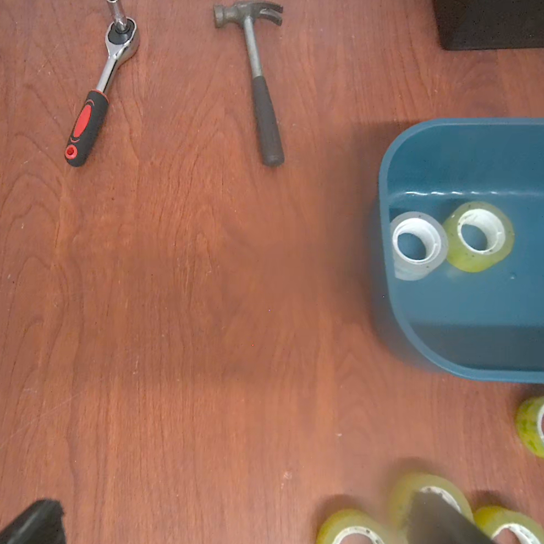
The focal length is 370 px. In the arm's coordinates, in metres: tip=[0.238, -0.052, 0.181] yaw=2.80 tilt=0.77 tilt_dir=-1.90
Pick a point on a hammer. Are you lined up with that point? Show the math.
Hammer: at (249, 10)
Where the gripper would land if lowered straight down: (244, 452)
Offset right in the image ≈ 0.007 m
Offset up in the image ≈ 0.373 m
Image right, in the arm's axes = (cos(yaw), sin(yaw)) = (cos(2.80), sin(2.80)) = (-0.942, 0.335)
Image up, in the arm's axes = (-sin(yaw), cos(yaw)) = (-0.335, -0.942)
Move = offset right × image right + offset up × image up = 0.007 × (-0.942, 0.335) + 0.373 × (-0.335, -0.942) = (-0.132, -0.349) m
New position = tip + move = (0.238, -0.052) + (-0.132, -0.349) = (0.106, -0.401) m
Distance to move = √((-0.132)² + (-0.349)²) = 0.373 m
Lined up (within 0.02 m)? 0.373 ≥ 0.02, so no
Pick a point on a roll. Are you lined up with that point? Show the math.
Roll: at (476, 214)
Where the gripper would land if lowered straight down: (244, 452)
Offset right in the image ≈ 0.179 m
Offset up in the image ≈ 0.161 m
Image right, in the arm's axes = (cos(yaw), sin(yaw)) = (cos(2.80), sin(2.80)) = (-0.942, 0.335)
Image up, in the arm's axes = (-sin(yaw), cos(yaw)) = (-0.335, -0.942)
Move = offset right × image right + offset up × image up = 0.179 × (-0.942, 0.335) + 0.161 × (-0.335, -0.942) = (-0.223, -0.092) m
New position = tip + move = (0.238, -0.052) + (-0.223, -0.092) = (0.015, -0.144) m
Distance to move = √((-0.223)² + (-0.092)²) = 0.241 m
Lined up (within 0.02 m)? 0.241 ≥ 0.02, so no
